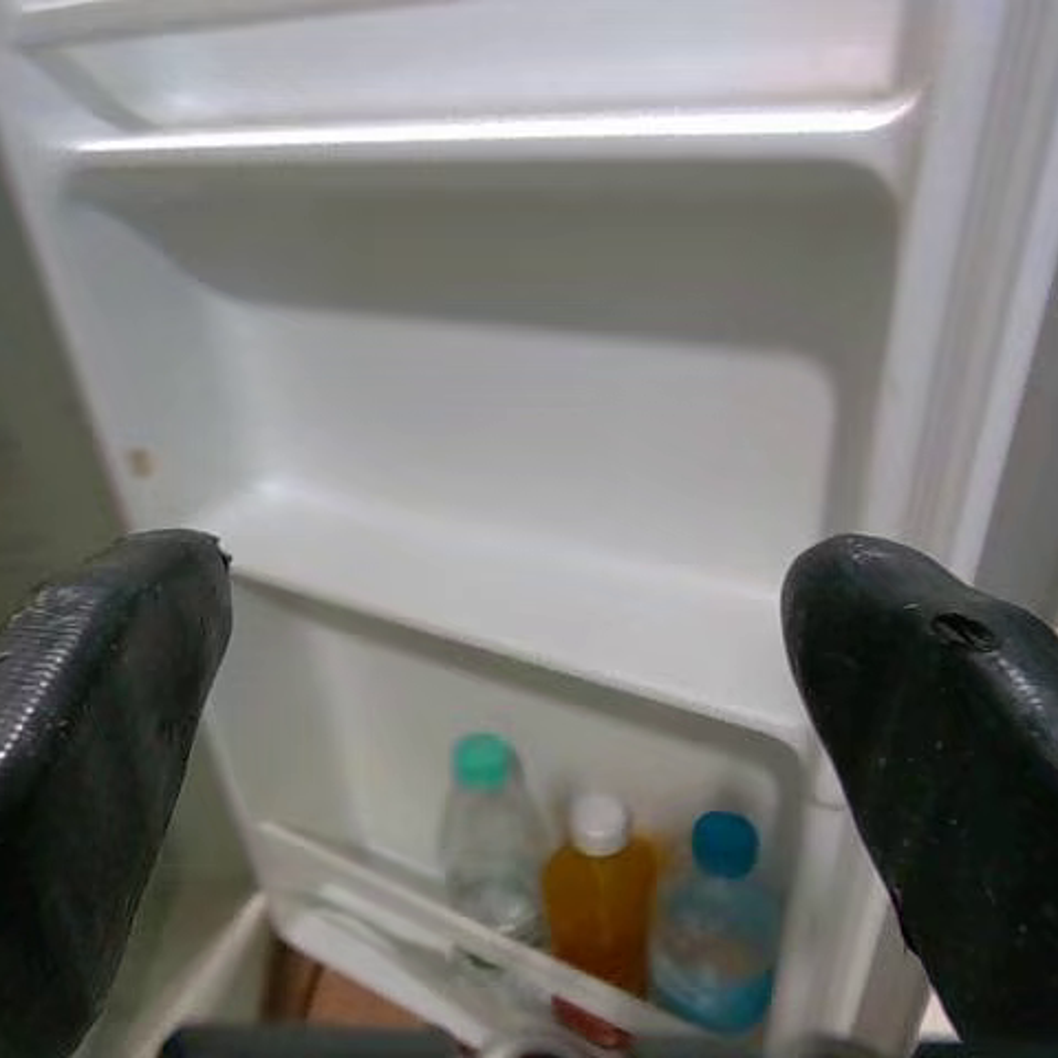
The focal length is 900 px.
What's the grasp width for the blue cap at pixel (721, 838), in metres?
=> 0.029 m
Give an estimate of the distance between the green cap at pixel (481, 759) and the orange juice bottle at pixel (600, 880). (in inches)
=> That's roughly 3.8 in.
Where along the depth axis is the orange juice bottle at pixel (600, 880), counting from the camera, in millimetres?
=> It's about 481 mm away.
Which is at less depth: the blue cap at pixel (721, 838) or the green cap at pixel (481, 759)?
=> It looks like the blue cap is nearer.
